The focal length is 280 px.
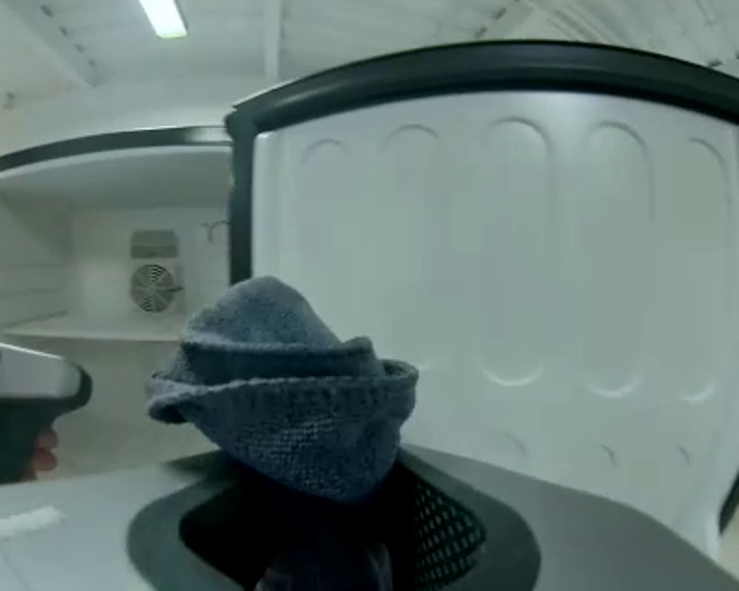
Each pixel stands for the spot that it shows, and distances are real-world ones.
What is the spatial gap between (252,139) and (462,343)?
0.209 meters

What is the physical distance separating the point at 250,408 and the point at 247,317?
0.096 feet

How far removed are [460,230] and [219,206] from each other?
41.7 centimetres

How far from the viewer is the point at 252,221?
7.69 inches

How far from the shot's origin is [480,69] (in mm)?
134

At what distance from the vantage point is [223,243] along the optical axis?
17.00 inches

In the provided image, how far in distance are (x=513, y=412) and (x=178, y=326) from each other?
493 mm

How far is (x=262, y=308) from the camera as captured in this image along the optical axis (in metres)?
0.084

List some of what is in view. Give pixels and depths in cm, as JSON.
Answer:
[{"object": "cloth", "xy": [282, 382], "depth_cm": 6.5}]

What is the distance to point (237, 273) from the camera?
0.204 meters

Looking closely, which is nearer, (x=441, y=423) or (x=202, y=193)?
(x=441, y=423)

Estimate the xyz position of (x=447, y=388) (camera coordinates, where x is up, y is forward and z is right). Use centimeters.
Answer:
(-5.6, 16.4, 4.8)

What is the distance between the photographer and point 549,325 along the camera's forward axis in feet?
0.464

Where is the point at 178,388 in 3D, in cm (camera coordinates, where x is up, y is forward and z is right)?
(-2.6, 6.5, -5.3)

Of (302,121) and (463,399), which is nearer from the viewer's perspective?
(463,399)

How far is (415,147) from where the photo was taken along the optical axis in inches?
6.31

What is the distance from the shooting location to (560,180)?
13.4 centimetres

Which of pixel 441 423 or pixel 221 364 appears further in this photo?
pixel 441 423
